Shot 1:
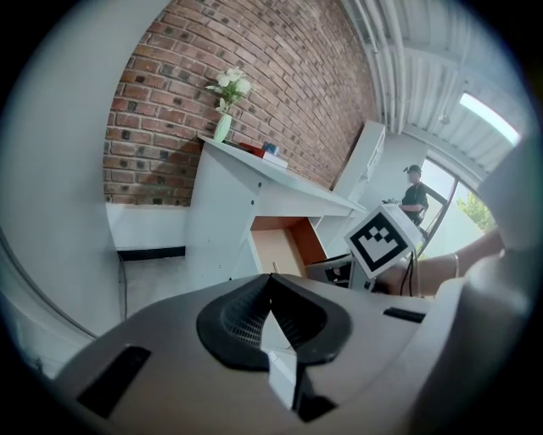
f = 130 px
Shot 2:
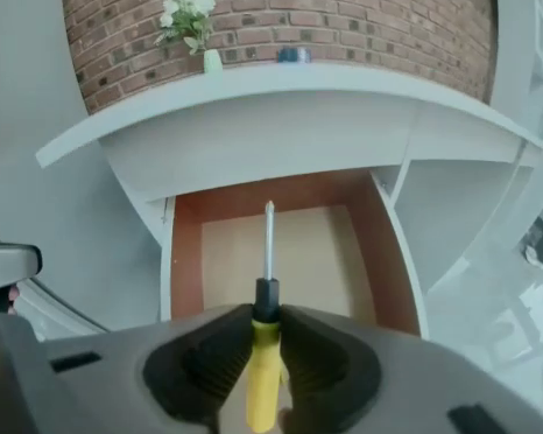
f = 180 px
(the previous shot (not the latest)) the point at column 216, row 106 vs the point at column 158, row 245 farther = the point at column 158, row 245
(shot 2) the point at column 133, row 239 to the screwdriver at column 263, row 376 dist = 20 in
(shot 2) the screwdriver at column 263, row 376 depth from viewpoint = 4 in
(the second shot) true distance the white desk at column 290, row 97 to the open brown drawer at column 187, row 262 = 9 in
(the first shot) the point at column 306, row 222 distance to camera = 18 in
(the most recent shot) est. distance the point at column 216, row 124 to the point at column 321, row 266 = 10 in
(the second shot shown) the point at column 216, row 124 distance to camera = 5 in
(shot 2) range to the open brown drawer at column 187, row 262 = 9 in
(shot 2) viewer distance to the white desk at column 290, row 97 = 5 in
